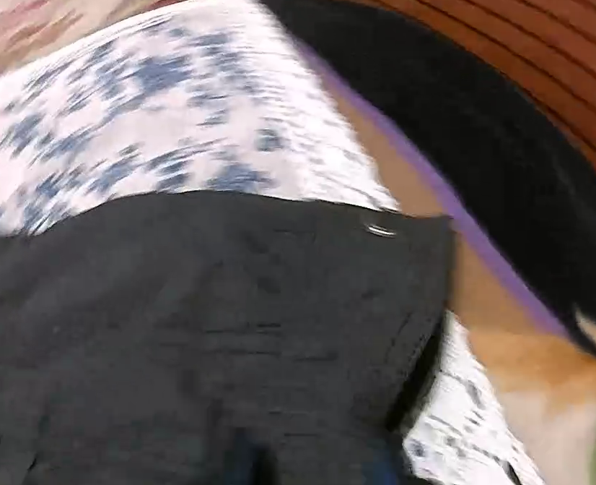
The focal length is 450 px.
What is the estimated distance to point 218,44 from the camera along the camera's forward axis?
38.3 cm

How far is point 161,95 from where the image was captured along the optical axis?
0.340 m

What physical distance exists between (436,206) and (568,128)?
0.193 metres

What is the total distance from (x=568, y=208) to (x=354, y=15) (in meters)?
0.321

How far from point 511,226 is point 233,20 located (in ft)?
1.096

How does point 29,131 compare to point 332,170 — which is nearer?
point 332,170

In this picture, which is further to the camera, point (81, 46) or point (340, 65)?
point (81, 46)

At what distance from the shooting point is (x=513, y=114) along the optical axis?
0.302m

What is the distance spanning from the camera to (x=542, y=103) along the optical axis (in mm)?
347

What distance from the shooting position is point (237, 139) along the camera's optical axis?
0.949ft

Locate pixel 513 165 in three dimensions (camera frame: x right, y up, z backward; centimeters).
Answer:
(13.9, 5.6, -26.6)

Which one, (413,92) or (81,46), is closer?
(413,92)

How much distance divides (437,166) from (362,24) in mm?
234

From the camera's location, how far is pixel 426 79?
1.077 feet

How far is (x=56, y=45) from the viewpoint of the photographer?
1.623 feet

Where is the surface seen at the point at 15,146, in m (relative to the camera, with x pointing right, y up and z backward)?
(-0.243, 0.095, -0.326)

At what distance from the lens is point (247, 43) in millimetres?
377
